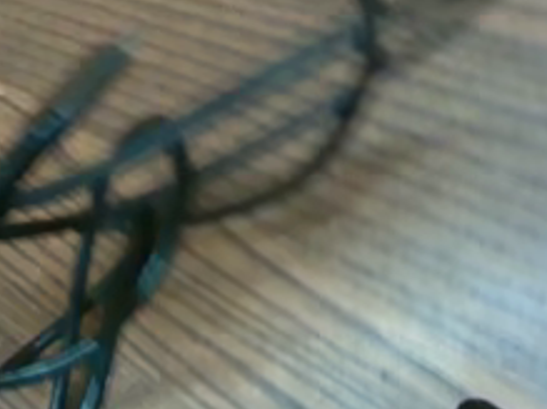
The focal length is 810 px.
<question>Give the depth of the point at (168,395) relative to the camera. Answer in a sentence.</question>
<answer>The point at (168,395) sits 25.6 cm from the camera.</answer>
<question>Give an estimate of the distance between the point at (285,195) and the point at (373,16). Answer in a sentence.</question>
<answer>The estimated distance from the point at (373,16) to the point at (285,195) is 6.7 cm.</answer>
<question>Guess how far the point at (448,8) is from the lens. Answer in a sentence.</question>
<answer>The camera depth at the point at (448,8) is 26.9 cm.</answer>
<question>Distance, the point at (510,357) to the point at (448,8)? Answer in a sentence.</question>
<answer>The point at (510,357) and the point at (448,8) sit about 11.0 cm from each other.</answer>
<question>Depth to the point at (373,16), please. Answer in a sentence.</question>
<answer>The camera sees the point at (373,16) at a depth of 27.3 cm.</answer>
